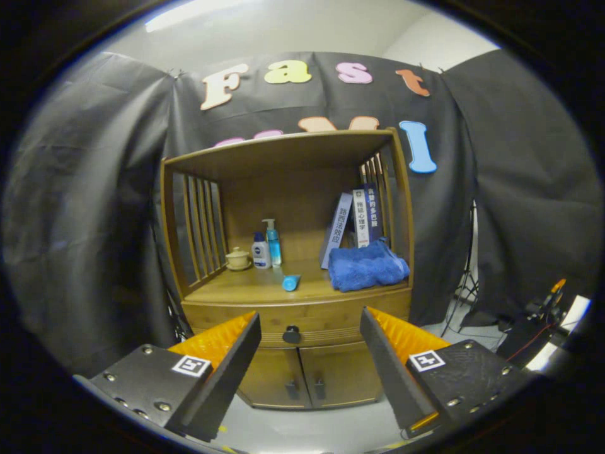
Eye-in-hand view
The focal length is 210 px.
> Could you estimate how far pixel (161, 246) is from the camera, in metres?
Maybe 0.725 metres.
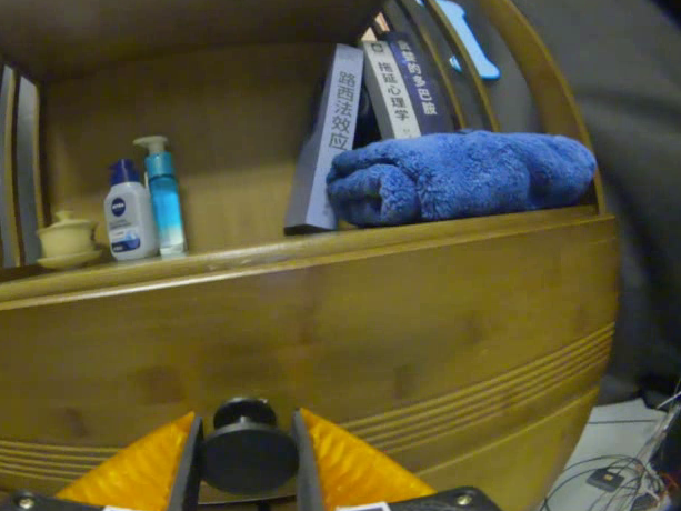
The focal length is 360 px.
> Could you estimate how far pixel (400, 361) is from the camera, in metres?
Maybe 0.159 metres.
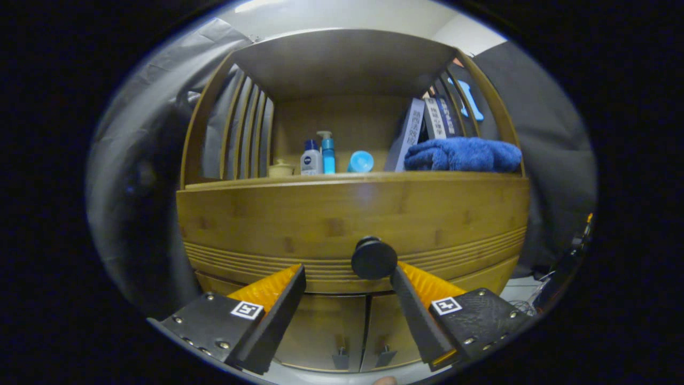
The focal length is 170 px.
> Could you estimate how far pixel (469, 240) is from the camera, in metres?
Maybe 0.162 metres.
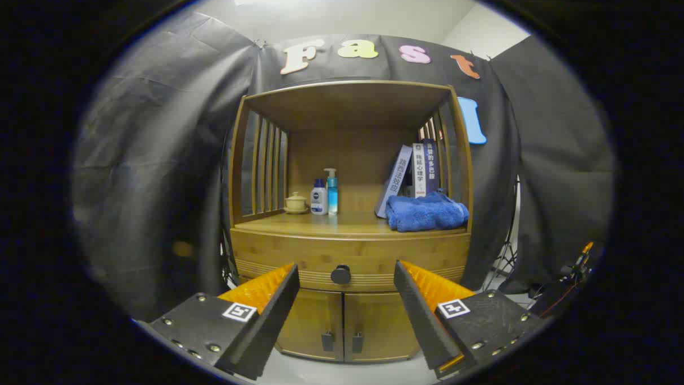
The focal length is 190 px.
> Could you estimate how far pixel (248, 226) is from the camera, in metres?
Maybe 0.394 metres.
